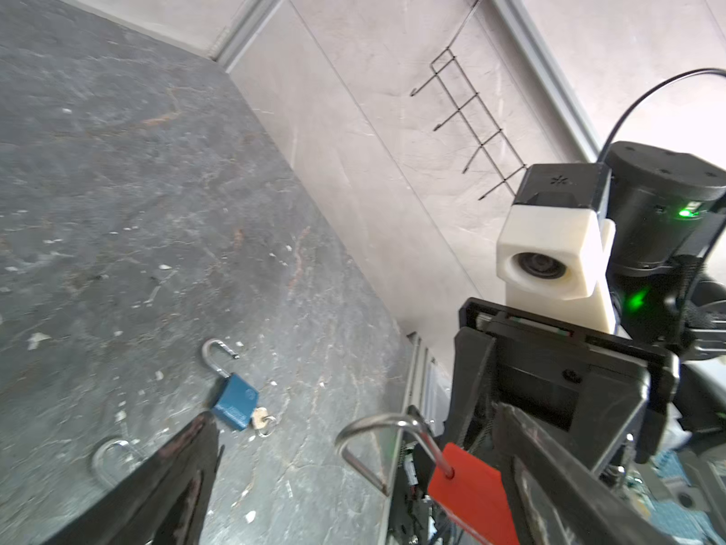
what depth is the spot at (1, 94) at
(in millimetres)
255
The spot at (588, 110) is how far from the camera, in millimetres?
524
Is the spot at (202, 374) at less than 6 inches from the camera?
nope
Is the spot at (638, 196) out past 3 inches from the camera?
yep
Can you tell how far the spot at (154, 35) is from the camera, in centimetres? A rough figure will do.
51
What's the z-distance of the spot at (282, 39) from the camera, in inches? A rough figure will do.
24
